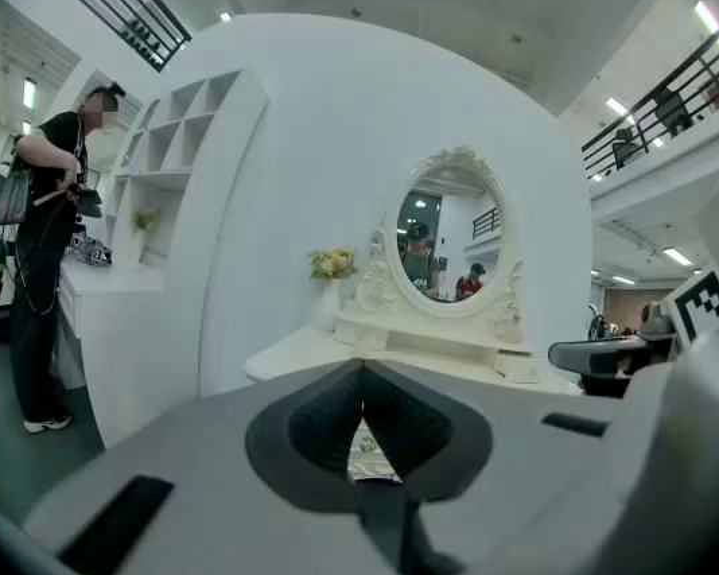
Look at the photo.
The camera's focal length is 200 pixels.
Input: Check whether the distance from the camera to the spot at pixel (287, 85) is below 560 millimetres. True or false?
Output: False.
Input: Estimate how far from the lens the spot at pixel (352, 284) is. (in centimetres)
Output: 79.3 centimetres.
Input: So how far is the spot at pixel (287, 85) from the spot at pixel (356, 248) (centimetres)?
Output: 109.9 centimetres.
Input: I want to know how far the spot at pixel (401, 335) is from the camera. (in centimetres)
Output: 73.0 centimetres.
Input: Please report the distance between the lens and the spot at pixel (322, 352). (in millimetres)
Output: 561 millimetres.
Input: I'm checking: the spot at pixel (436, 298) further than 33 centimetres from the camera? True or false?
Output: True.
